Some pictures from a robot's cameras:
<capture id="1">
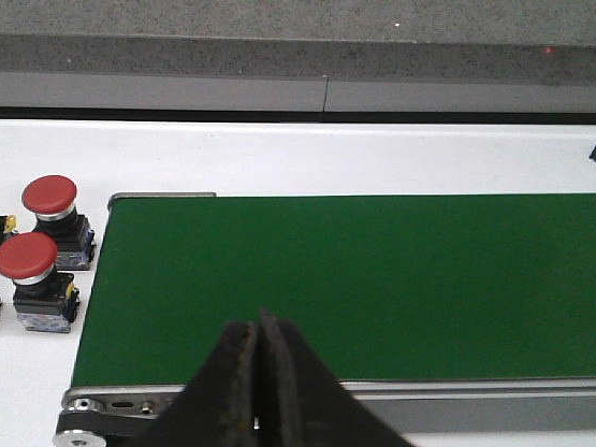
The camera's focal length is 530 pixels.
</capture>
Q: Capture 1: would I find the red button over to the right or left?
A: left
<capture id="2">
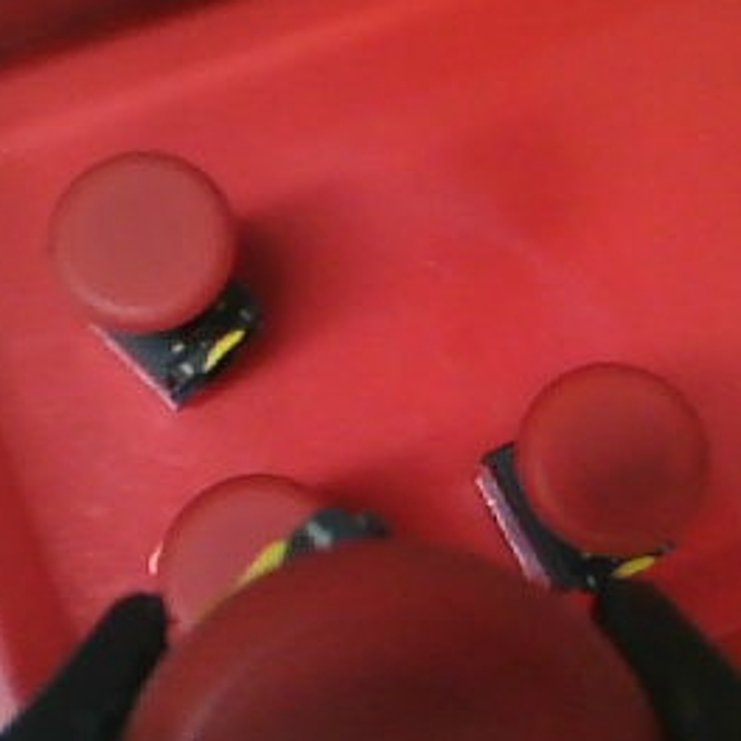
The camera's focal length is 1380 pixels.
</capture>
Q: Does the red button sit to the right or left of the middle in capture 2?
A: left
